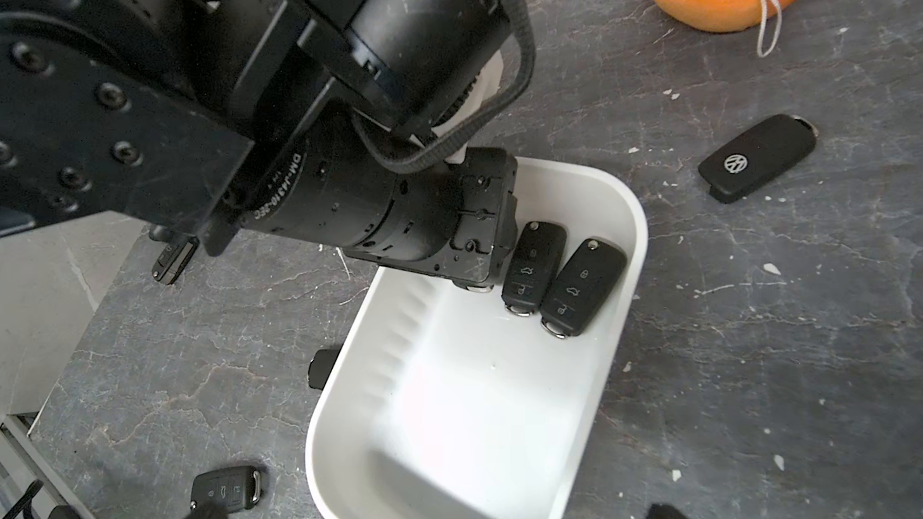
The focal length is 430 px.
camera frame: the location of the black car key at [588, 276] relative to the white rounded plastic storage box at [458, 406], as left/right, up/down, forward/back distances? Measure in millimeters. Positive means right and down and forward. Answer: [+87, -88, -23]
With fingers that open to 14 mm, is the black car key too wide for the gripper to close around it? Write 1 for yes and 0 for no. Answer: 1
